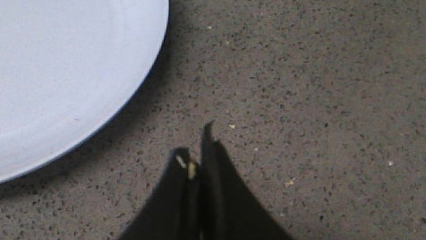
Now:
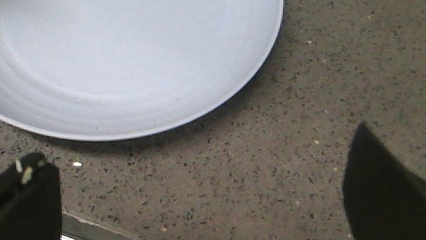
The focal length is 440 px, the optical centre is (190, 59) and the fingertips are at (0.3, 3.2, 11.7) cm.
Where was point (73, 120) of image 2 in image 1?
out of view
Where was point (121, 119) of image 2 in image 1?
[15, 157]
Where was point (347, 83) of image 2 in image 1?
[254, 59]
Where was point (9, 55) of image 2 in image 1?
out of view
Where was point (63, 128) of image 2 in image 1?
out of view
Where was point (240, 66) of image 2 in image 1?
[138, 69]
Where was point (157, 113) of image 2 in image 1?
[56, 140]
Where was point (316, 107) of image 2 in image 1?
[226, 91]
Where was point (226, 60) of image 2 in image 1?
[124, 66]
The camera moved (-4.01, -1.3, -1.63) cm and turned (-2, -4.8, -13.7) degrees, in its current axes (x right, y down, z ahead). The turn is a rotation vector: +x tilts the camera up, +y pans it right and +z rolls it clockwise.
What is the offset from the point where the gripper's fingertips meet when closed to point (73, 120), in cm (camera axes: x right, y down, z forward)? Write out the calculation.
Match in image 1: out of view, so can't triangulate
Depth by eye: about 25.5 cm
Right of the camera = (x - centre x) * depth / focal length = (73 - 190) * 25.5 / 440 = -6.8 cm
Down from the camera = (y - centre y) * depth / focal length = (120 - 59) * 25.5 / 440 = 3.5 cm
From the fingertips = (right, down, depth) - fingertips = (-6.8, 3.5, 25.5) - (0.3, 3.2, 11.7) = (-7.1, 0.3, 13.8) cm
Is that point where the fingertips would close? no
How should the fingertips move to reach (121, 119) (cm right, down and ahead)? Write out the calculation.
Match in image 1: (15, 157)
Lens distortion: small
Without the rotation = (15, 157) rotated by (2, 4.8, 13.7) degrees = (41, 100)
Shift in x = 41 - 121 = -80 px
Pixels from centre = 41 - 190 = -149 px
Depth = (focal length * move right - pixels from centre * move ahead) / shift = (440 * (-4.01) - (-149) * (-1.63)) / (-80) = (-1764.4 - 242.87) / (-80) = -2007.27 / (-80) = 25.1 cm
Right of the camera = (x - centre x) * depth / focal length = (121 - 190) * 25.1 / 440 = -3.9 cm
Down from the camera = (y - centre y) * depth / focal length = (119 - 59) * 25.1 / 440 = 3.4 cm
From the fingertips = (right, down, depth) - fingertips = (-3.9, 3.4, 25.1) - (0.3, 3.2, 11.7) = (-4.2, 0.2, 13.4) cm
Is that point where the fingertips would close? no
